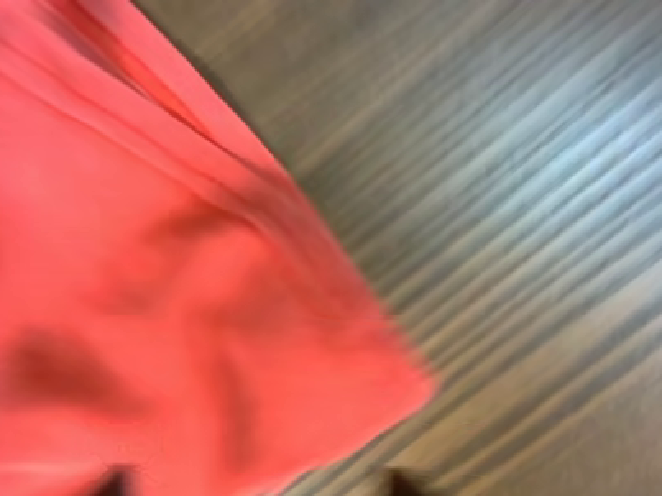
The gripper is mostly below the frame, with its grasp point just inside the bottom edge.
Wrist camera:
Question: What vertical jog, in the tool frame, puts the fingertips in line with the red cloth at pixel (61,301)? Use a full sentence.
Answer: The tool-frame vertical offset from the gripper line to the red cloth comes out to 0.2 in up.

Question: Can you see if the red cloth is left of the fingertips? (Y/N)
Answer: Y

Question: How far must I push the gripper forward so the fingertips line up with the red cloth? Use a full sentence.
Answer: In the pointing direction, the distance still to close between the jaws and the red cloth is 2.6 in.

